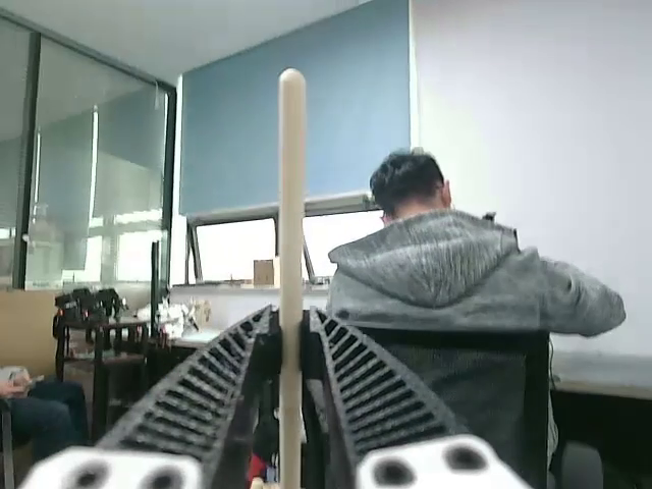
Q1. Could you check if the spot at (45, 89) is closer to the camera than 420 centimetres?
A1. yes

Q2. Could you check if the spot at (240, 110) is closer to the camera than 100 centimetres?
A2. no

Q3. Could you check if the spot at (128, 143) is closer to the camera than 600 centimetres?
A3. yes

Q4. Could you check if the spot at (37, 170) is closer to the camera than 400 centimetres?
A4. yes

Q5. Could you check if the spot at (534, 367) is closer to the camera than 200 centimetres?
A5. yes

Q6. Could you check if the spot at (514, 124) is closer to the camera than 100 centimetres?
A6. no

